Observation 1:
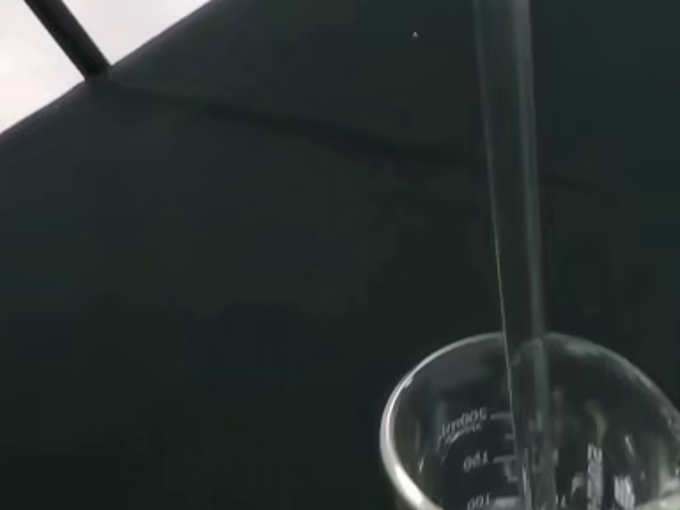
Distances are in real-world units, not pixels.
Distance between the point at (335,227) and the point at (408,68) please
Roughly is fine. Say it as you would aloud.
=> six inches
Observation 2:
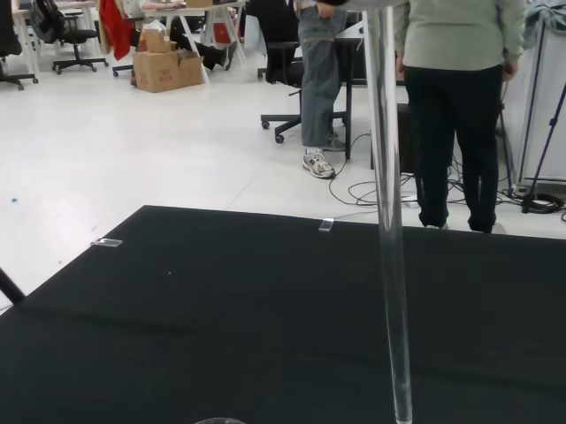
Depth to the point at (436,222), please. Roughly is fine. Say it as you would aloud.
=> eighty-nine inches
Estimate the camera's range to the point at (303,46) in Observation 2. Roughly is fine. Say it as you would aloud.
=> one hundred eighteen inches
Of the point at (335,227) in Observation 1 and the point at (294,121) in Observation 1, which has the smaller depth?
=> the point at (335,227) in Observation 1
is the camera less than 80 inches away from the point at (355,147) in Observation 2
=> no
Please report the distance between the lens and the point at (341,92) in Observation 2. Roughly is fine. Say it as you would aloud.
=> one hundred seventy-three inches
